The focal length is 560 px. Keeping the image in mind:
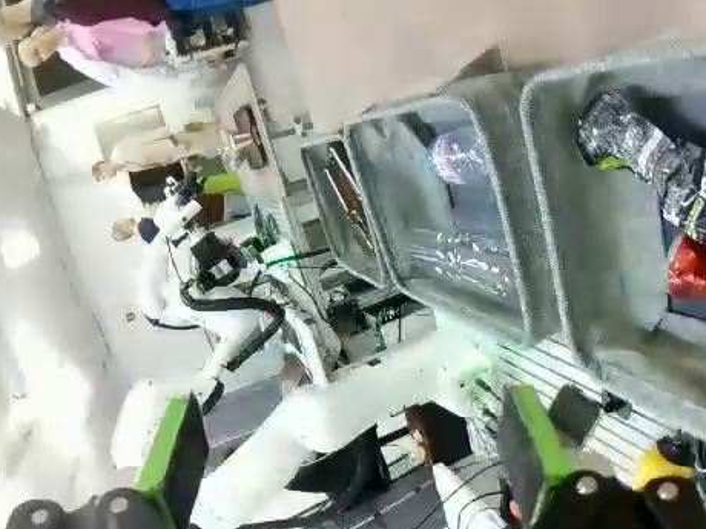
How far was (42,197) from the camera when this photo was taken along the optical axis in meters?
4.854

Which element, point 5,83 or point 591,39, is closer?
point 591,39

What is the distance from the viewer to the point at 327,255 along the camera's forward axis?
2379mm

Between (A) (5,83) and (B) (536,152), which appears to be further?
(A) (5,83)

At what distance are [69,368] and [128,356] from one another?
4.625ft

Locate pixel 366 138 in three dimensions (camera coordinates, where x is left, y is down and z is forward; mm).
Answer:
(-16, -147, 638)

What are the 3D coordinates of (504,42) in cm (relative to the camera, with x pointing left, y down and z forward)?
(-13.8, -20.1, 46.4)

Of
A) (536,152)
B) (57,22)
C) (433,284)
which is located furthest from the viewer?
(57,22)

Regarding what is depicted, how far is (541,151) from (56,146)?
5.913 m

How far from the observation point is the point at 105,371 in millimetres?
5031

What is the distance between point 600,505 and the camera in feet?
0.297

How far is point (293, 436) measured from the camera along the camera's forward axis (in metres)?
1.002

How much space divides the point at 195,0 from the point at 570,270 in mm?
2023

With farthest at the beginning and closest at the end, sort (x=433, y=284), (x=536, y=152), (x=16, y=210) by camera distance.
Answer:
(x=16, y=210)
(x=433, y=284)
(x=536, y=152)

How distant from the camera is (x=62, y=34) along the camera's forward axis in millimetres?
2306

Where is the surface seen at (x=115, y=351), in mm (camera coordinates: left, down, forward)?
(2471, 922, 5401)

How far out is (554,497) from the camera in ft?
0.311

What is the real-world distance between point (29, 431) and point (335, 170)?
9.941 feet

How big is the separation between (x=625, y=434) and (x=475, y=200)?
41.7 cm

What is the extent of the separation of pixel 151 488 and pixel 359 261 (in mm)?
817

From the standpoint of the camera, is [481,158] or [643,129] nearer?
[643,129]

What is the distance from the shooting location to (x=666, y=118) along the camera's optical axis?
31.8cm

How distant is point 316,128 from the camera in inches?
41.96
